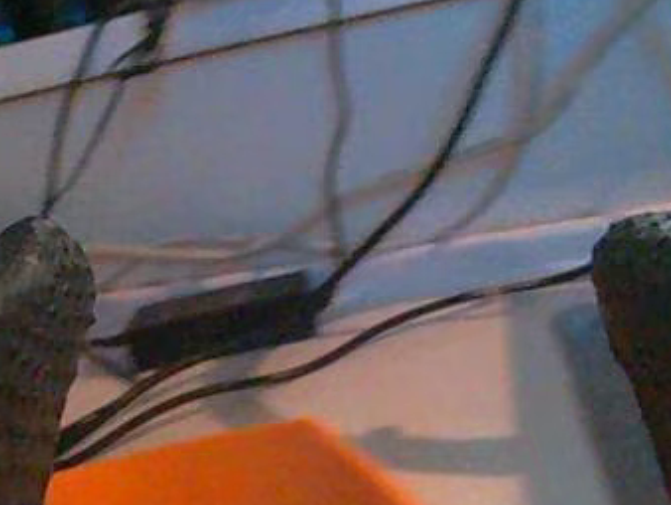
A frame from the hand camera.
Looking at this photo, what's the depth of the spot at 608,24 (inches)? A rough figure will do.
Somewhere near 19 inches.
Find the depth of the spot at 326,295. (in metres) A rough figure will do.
That's 0.53 metres.
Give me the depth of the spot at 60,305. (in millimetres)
I'd estimate 89 millimetres.
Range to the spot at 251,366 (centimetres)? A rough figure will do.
Somewhere near 50 centimetres.
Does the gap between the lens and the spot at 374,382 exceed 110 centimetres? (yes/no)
no
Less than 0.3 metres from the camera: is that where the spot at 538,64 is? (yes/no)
no
